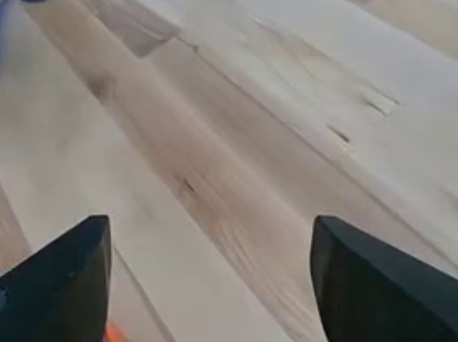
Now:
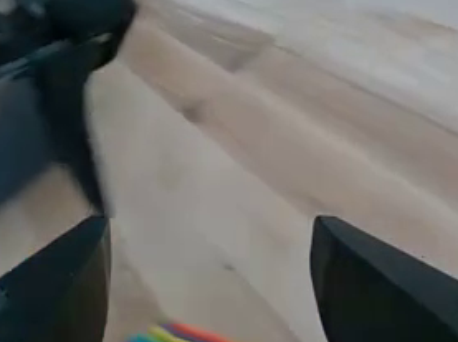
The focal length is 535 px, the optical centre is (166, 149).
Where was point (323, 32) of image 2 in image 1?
[223, 36]
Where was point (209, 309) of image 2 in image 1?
hidden
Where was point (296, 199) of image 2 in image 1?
[173, 181]
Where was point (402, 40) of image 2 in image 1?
[285, 57]
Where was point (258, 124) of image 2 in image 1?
[152, 108]
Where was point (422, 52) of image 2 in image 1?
[298, 70]
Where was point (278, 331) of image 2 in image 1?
[133, 289]
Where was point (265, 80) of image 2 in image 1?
[166, 69]
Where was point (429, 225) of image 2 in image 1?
[270, 216]
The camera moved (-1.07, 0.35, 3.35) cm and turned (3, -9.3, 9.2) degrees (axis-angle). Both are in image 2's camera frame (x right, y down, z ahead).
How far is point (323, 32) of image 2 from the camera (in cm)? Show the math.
Same point in image 1: (223, 36)
Lens distortion: small
Without the rotation = (223, 36) rotated by (-3, 9.3, -9.2) degrees = (295, 47)
Parallax in x = 295 - 323 = -28 px
Pixels from centre = 295 - 166 = 129 px
Depth = (focal length * move right - pixels from centre * move ahead) / parallax = (535 * (-1.07) - 129 * 3.35) / (-28) = (-572.45 - 432.15) / (-28) = -1004.6 / (-28) = 35.9 cm
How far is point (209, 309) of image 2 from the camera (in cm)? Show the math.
Same point in image 1: hidden, so can't triangulate
Estimated depth ≈ 27.3 cm
